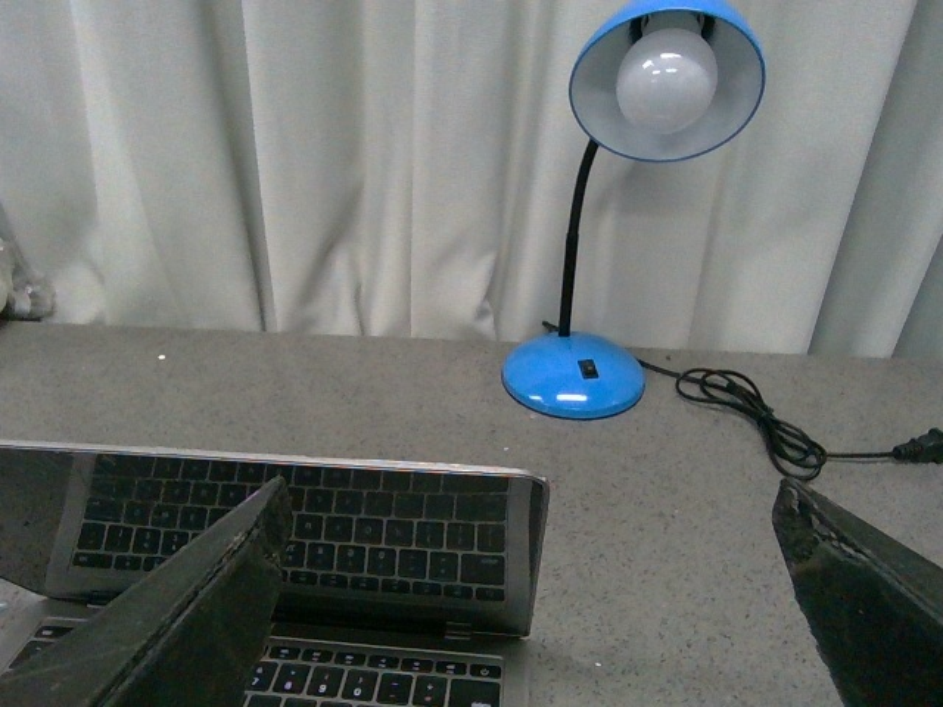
| the blue desk lamp at (669, 77) sideways correction | Right 10.7 cm. |
| in-hand camera vertical offset from the gripper axis to the blue desk lamp at (669, 77) | Up 4.3 cm. |
| jaw tips to the blue desk lamp at (669, 77) forward along the approach axis | 30.5 cm. |
